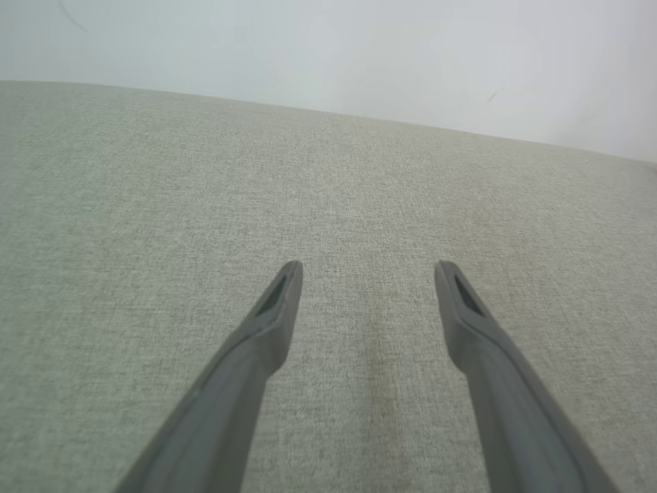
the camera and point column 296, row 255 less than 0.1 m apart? no
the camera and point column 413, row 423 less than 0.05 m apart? no
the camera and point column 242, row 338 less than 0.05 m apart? no
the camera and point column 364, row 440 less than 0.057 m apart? no
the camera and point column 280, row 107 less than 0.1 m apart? no
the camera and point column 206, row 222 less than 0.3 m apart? yes
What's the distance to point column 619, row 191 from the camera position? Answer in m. 0.271
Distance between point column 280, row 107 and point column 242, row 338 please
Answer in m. 0.269
